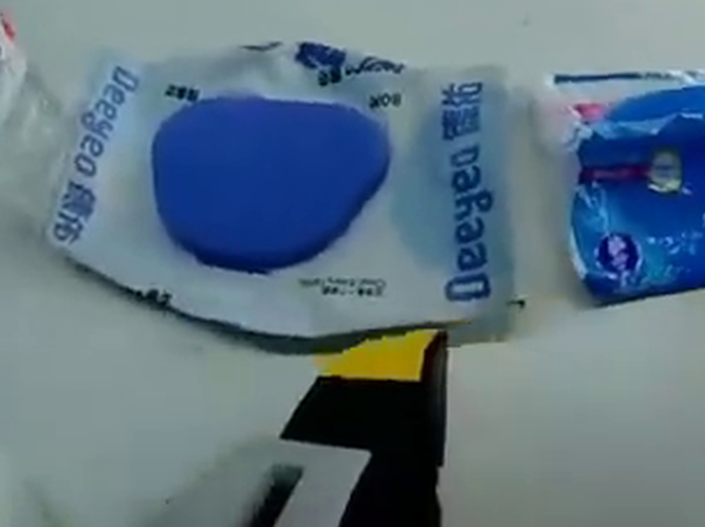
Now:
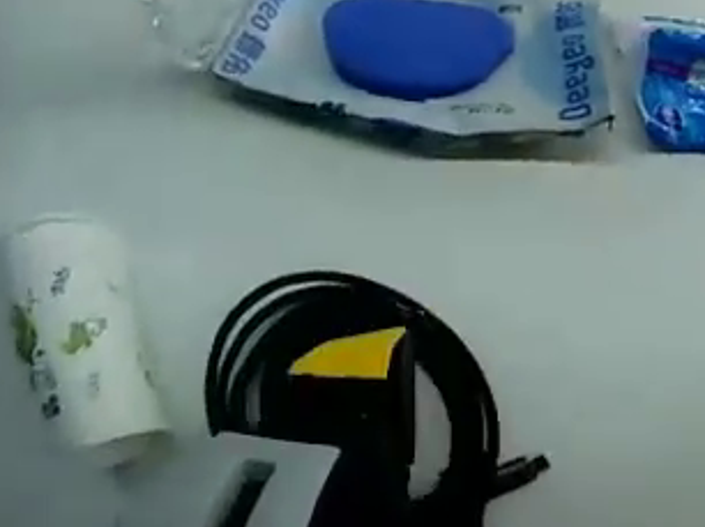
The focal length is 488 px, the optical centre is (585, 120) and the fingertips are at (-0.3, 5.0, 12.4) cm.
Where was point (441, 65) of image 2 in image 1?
[290, 212]
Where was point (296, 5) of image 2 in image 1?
[125, 130]
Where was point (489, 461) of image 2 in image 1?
out of view
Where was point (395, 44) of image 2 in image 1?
[233, 183]
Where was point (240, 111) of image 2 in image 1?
[86, 287]
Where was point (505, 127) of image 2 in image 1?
[371, 322]
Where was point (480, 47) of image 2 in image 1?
[342, 174]
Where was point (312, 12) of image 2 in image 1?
[142, 139]
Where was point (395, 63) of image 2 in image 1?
[232, 215]
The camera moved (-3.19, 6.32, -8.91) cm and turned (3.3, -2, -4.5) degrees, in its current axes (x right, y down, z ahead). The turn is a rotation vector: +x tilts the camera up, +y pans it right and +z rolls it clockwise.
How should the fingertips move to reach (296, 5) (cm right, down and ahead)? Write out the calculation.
In image 1: (125, 130)
Lens distortion: too large to triangulate
Depth ~ 24.1 cm
Right of the camera ~ -16.8 cm
Down from the camera ~ -6.7 cm
From the fingertips = (right, down, depth) - fingertips = (-16.8, -6.7, 24.1) - (-0.3, 5.0, 12.4) = (-16.5, -11.7, 11.7) cm
Between the fingers? no
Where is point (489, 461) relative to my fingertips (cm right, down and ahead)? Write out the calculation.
In image 1: out of view, so can't triangulate
Depth ~ 13.6 cm
Right of the camera ~ -3.3 cm
Down from the camera ~ 11.8 cm
From the fingertips = (right, down, depth) - fingertips = (-3.3, 11.8, 13.6) - (-0.3, 5.0, 12.4) = (-3.0, 6.8, 1.2) cm
Between the fingers? no
